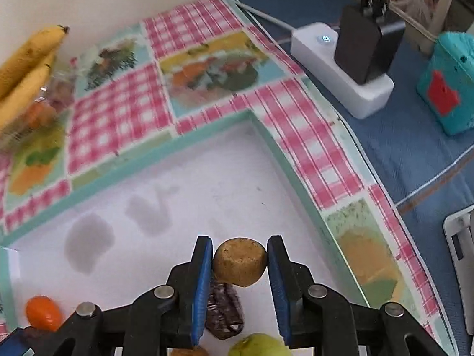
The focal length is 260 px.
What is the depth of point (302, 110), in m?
0.22
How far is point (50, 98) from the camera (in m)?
0.23
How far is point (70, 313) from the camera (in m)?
0.17
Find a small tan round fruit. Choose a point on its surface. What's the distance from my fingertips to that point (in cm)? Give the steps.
Where the fingertips would meet: at (238, 248), depth ≈ 12.9 cm
Small tan round fruit: at (238, 263), depth ≈ 11.1 cm
Forward = object depth - fingertip depth = 11.1 - 12.9 = -1.8 cm
Right of the fingertips ≈ 0.0 cm
Down from the fingertips ≈ 0.2 cm
Straight-line distance = √(forward² + right² + down²) = √((-1.8)² + 0.0² + 0.2²) = 1.8 cm
